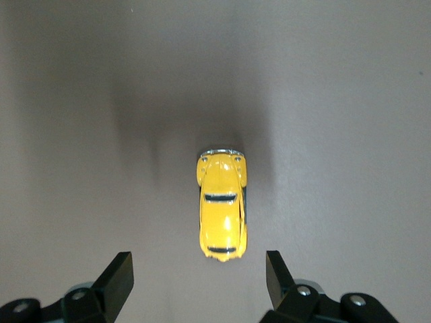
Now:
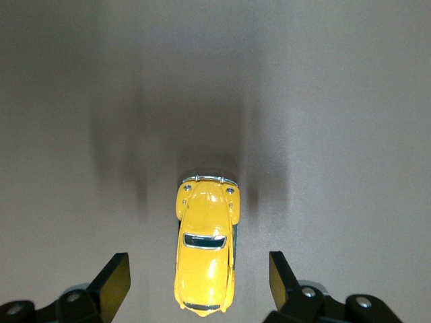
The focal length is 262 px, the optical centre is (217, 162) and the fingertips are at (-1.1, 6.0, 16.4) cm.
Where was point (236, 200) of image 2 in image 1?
[243, 166]
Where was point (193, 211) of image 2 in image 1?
[210, 176]
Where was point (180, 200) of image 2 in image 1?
[199, 169]
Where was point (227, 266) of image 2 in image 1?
[239, 217]
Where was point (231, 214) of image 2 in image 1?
[240, 177]
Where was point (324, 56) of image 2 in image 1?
[305, 48]
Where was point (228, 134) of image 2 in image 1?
[233, 116]
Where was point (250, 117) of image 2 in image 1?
[250, 101]
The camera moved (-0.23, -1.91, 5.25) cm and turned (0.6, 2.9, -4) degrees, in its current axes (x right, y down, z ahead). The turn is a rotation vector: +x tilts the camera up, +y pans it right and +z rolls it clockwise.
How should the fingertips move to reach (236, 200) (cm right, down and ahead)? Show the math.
Same point in image 1: (243, 166)
Lens distortion: small
Corrected for the turn = (243, 166) rotated by (-0.6, -2.9, 4) degrees = (229, 170)
Shift in y = 170 - 200 = -30 px
Pixels from centre = 170 - 162 = 8 px
Depth = (focal length * move down - pixels from centre * move ahead) / shift = (262 * (-1.91) - 8 * 5.25) / (-30) = (-500.42 - 42) / (-30) = -542.42 / (-30) = 18.1 cm
Right of the camera = (x - centre x) * depth / focal length = (236 - 217) * 18.1 / 262 = 1.3 cm
Down from the camera = (y - centre y) * depth / focal length = (200 - 162) * 18.1 / 262 = 2.6 cm
Offset = (right, down, depth) - fingertips = (1.3, 2.6, 18.1) - (-1.1, 6.0, 16.4) = (2.4, -3.4, 1.7) cm
Would the fingertips close on that exact spot? no
